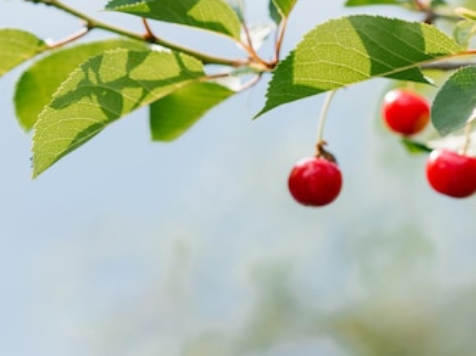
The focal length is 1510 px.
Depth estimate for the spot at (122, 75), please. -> 0.510 m
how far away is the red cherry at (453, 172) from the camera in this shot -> 0.560 m
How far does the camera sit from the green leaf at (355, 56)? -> 0.478 m
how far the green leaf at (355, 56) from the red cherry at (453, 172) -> 0.099 m
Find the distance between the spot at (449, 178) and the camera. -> 0.561 m
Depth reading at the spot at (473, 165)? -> 0.562 m
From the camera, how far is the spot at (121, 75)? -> 0.510 m
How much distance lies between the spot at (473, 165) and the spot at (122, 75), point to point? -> 0.137 m
